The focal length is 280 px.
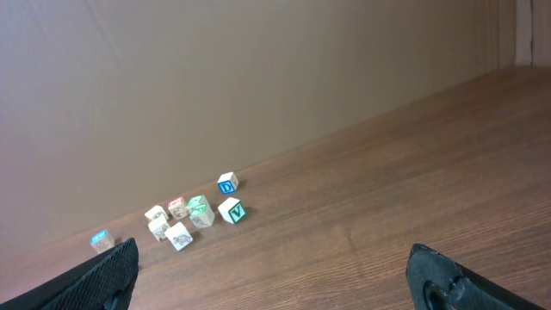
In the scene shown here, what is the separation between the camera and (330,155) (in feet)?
1.760

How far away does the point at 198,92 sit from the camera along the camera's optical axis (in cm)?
56.4

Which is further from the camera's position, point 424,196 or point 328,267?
point 424,196

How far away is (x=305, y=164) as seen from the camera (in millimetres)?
543

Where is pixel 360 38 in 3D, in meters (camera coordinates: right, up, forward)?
(0.171, 0.227, 0.544)

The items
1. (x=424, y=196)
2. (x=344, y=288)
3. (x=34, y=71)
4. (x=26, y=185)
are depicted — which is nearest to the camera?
(x=344, y=288)

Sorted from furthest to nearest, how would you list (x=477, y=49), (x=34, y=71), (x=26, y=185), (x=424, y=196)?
(x=26, y=185), (x=477, y=49), (x=34, y=71), (x=424, y=196)

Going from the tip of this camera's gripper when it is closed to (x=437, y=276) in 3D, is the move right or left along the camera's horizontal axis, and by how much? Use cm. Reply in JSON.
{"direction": "right", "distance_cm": 4.6}

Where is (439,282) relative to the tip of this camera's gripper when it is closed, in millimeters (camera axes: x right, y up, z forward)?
(46, -1, -18)

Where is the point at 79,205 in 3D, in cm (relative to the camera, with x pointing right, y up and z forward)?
(-45.5, -12.1, 65.1)

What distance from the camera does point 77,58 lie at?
1.701 ft

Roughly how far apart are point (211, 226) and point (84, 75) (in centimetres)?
38.0

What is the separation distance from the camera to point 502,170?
339mm

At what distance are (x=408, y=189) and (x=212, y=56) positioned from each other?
0.414 metres

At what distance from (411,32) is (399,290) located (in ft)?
1.615

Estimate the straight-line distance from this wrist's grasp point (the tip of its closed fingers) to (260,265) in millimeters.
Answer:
284

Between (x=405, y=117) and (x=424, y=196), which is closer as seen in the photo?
(x=424, y=196)

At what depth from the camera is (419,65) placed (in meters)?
0.574

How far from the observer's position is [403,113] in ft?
1.882

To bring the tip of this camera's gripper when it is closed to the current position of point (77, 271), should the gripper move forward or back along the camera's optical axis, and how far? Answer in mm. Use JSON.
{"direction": "back", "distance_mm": 25}

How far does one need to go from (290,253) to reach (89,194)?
1.747 ft

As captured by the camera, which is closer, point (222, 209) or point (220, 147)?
point (222, 209)

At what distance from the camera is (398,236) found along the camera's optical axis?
0.315 m

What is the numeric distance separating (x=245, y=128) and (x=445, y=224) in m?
0.410

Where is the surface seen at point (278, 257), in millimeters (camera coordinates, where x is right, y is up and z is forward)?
(7, -132, 357)

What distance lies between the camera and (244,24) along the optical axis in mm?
518

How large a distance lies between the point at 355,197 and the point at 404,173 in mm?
80
